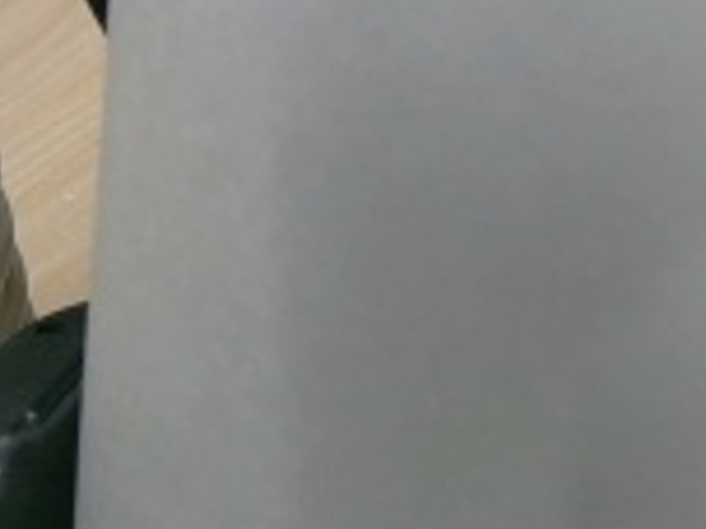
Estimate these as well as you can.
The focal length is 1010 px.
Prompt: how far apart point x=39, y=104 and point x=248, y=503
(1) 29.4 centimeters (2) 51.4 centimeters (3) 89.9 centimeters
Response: 1

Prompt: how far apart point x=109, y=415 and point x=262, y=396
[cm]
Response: 1.4 centimeters

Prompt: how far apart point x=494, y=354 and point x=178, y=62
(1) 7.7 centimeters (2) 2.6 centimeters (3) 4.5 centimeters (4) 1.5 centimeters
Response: 2

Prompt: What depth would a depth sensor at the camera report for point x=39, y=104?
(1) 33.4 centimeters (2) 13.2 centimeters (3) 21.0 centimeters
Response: 1

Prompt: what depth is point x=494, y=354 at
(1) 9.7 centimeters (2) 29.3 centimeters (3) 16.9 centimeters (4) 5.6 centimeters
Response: 4

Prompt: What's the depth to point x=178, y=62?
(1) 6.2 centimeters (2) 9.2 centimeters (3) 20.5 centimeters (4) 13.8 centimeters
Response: 1

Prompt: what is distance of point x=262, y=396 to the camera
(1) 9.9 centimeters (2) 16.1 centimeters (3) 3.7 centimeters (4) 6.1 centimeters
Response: 4

